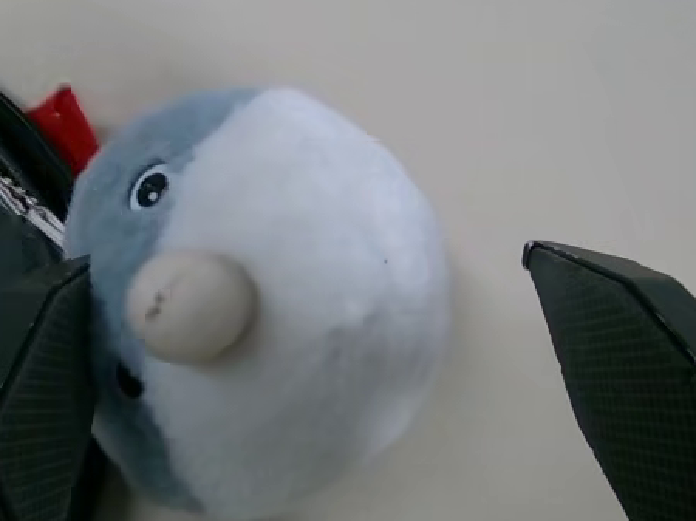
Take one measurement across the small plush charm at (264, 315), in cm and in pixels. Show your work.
Physical span ≈ 7.4 cm
Opposite edges: (231, 91), (293, 501)
Span in the image = √((293 - 231)² + (501 - 91)²) = 415 px
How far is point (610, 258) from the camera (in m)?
0.09
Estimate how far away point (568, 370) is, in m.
0.09
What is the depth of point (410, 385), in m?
0.10
